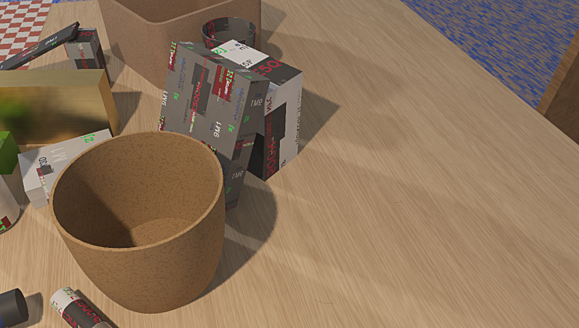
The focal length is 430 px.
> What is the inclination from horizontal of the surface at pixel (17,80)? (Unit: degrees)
Approximately 0 degrees
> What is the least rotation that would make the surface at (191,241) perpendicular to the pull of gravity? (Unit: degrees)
Approximately 89 degrees
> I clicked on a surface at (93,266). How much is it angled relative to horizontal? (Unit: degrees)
Approximately 89 degrees
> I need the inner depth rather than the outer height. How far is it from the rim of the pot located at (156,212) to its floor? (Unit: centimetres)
Approximately 11.2 centimeters
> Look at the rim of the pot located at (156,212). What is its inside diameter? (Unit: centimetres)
Approximately 13.3 centimeters
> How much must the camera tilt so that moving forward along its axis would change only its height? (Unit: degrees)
Approximately 47 degrees
